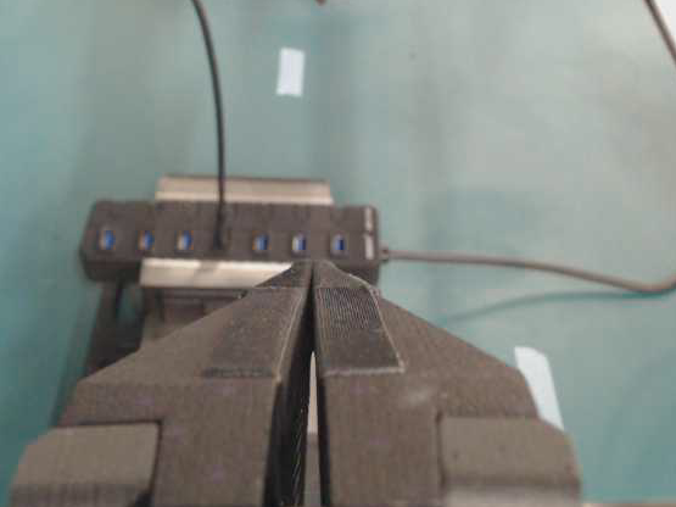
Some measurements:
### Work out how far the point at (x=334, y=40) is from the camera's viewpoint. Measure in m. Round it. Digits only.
0.63

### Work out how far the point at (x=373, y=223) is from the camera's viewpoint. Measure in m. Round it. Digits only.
0.45

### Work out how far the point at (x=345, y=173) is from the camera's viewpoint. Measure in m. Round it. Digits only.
0.53

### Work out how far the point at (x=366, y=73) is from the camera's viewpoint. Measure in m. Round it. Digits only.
0.61

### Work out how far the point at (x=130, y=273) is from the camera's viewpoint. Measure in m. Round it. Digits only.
0.43

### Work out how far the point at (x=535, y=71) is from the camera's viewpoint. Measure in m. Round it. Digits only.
0.62

